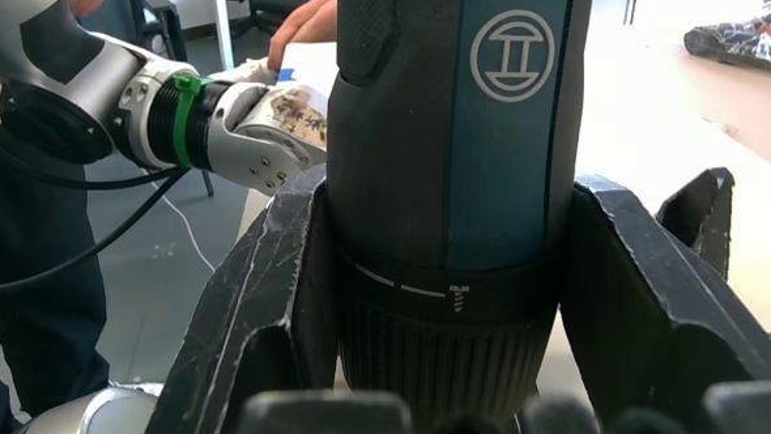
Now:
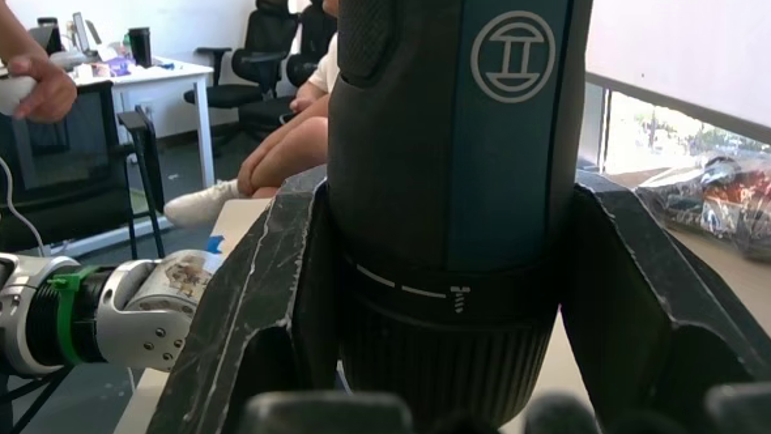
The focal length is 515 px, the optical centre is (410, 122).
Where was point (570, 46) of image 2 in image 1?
on the gripper
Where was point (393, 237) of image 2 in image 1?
on the gripper
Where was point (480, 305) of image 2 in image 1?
on the gripper
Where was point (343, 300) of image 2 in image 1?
on the gripper
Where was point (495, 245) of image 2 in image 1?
on the gripper
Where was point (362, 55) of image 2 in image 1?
on the gripper
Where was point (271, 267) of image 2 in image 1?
on the gripper
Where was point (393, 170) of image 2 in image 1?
on the gripper
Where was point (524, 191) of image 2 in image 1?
on the gripper
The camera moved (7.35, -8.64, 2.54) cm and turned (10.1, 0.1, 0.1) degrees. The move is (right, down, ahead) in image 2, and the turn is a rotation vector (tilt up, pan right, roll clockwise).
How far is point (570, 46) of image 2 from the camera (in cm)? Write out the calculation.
Same point in image 1: it moves with the camera, so can't triangulate
Depth ≈ 6.5 cm
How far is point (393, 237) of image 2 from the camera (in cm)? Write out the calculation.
Same point in image 1: it moves with the camera, so can't triangulate
Depth ≈ 7.0 cm
